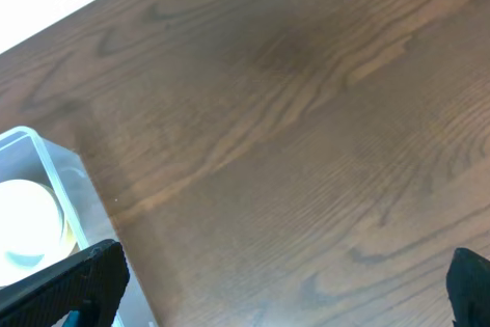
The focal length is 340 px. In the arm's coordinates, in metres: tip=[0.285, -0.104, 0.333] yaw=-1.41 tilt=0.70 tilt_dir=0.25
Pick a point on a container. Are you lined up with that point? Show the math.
Container: pixel (52, 171)
Where the gripper would land if lowered vertically: (305, 248)
Offset right in the image ≈ -0.279 m
Offset up in the image ≈ 0.082 m
Image right, in the arm's axes = (cos(yaw), sin(yaw)) = (cos(-1.41), sin(-1.41)) = (0.160, -0.987)
Image up, in the arm's axes = (-sin(yaw), cos(yaw)) = (0.987, 0.160)
Move = offset right · image right + offset up · image up = -0.279 · (0.160, -0.987) + 0.082 · (0.987, 0.160) = (0.036, 0.288) m
Target = tip + move = (0.285, -0.104) + (0.036, 0.288) = (0.321, 0.184) m
Length of the move = √(0.036² + 0.288²) = 0.290 m
Lined up (within 0.02 m)? 0.290 ≥ 0.02, so no
